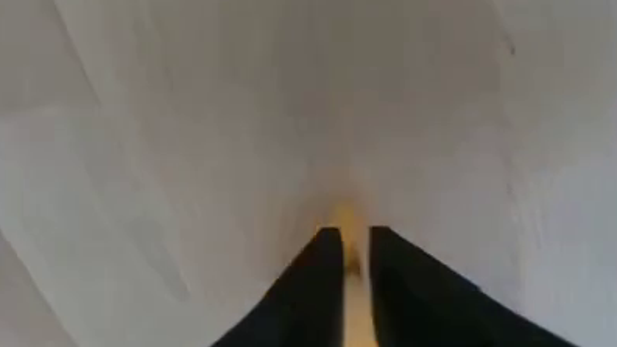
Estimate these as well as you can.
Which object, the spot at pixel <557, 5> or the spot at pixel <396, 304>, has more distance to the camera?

The spot at pixel <557, 5>

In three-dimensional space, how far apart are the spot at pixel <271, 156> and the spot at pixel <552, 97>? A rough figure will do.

7 cm

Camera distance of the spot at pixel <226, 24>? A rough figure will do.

11 cm

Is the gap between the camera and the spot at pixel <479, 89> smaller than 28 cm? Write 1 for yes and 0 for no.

1

